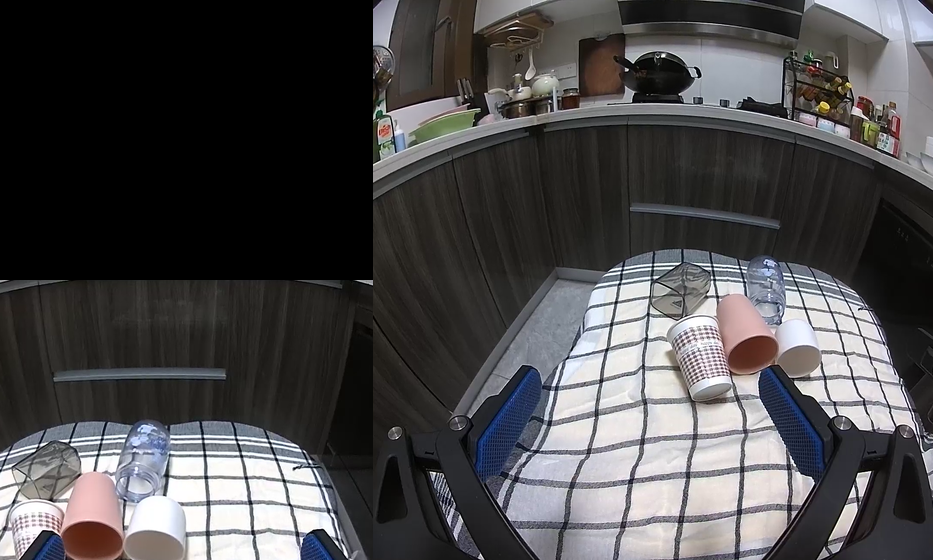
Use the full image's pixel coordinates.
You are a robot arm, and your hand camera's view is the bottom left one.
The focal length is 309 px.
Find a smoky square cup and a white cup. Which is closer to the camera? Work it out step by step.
Smoky square cup: at (49, 472), depth ≈ 43.6 cm
White cup: at (157, 529), depth ≈ 31.1 cm
Depths: 31.1 < 43.6
Closer to the camera: white cup
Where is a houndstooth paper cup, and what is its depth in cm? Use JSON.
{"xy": [31, 524], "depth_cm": 31.0}
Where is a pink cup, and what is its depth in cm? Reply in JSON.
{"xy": [93, 519], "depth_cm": 31.2}
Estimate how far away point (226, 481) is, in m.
0.470
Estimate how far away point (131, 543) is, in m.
0.322
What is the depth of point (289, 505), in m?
0.424
